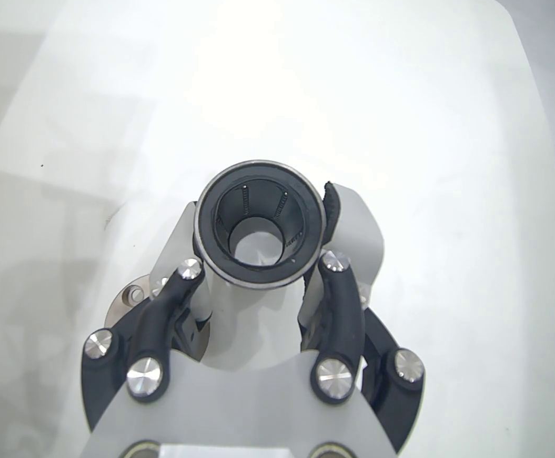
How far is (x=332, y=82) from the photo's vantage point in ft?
0.65

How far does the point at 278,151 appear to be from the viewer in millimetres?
181

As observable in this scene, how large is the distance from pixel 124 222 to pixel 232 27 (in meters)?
0.19

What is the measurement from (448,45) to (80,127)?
330 millimetres

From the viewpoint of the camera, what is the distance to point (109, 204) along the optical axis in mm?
158

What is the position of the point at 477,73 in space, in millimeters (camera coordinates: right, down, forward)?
(183, -139, 222)

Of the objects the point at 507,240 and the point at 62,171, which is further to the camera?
the point at 507,240

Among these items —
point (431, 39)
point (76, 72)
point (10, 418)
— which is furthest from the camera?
point (431, 39)

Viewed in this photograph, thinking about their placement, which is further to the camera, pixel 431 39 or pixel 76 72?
pixel 431 39

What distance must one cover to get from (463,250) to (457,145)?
8.4 cm

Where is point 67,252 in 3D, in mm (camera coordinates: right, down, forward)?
(-138, 16, 149)

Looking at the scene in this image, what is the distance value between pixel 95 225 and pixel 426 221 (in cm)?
23.0

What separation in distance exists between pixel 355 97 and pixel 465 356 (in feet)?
0.65

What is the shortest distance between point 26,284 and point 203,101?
17.4cm

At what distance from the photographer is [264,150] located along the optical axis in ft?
0.59

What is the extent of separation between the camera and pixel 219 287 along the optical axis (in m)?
0.16

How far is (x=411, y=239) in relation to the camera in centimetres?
18.2

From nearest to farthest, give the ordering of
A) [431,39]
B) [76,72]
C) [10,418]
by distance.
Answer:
[10,418]
[76,72]
[431,39]

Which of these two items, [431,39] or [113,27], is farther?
[431,39]

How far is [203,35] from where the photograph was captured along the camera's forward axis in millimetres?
192

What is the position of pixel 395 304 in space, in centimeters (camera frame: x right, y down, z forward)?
(7.5, 4.8, 17.3)

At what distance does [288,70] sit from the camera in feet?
0.64

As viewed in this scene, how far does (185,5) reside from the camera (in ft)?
0.64
